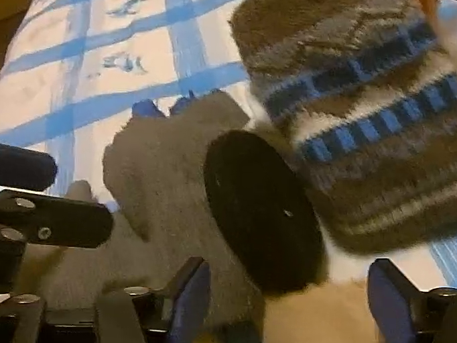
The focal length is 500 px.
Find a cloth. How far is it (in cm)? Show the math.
Pixel: (350, 70)
Edges: (291, 143), (450, 57)
Size in the image = √((450 - 291)² + (143 - 57)²) = 181 px
Physical size ≈ 8.6 cm
Depth = focal length · physical size / size in the image = 500 · 8.6 / 181 = 23.8 cm
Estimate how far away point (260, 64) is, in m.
0.235
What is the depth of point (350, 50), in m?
0.225
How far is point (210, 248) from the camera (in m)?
0.201
